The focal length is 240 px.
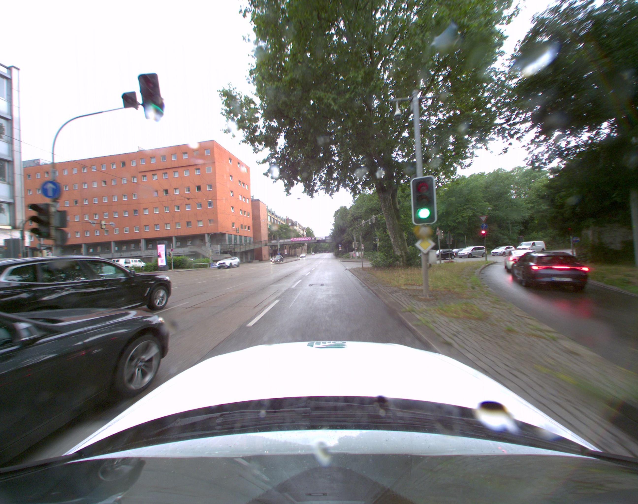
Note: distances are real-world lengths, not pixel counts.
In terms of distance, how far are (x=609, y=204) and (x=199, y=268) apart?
48174 mm

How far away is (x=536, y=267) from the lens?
9.19m

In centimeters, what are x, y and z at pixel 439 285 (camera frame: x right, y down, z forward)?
(433, 128, 886)

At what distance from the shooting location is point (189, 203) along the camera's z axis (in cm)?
5424

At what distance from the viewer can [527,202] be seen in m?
61.8

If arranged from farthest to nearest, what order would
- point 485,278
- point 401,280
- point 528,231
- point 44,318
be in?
point 528,231 → point 485,278 → point 401,280 → point 44,318

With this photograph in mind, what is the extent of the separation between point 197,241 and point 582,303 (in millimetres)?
63184

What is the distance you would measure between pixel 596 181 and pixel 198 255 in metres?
60.0

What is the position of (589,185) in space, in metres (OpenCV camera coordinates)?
(14.74, -3.54, 13.22)

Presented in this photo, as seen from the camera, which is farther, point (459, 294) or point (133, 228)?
point (133, 228)

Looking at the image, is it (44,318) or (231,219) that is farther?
(231,219)

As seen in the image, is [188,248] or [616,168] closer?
[616,168]

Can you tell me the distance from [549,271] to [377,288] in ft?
20.8

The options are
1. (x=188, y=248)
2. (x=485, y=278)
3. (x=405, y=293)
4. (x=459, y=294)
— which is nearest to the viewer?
(x=459, y=294)

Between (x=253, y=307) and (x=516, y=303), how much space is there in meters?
7.56

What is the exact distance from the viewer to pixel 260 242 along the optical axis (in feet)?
241

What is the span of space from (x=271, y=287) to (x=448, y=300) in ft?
24.7

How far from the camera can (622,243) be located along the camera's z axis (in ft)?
48.0

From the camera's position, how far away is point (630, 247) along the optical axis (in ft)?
46.9

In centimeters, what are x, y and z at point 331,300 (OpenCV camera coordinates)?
(26, 159, 776)

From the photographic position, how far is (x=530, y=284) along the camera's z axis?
379 inches

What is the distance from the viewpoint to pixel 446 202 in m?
53.5

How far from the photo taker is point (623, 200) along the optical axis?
15295mm
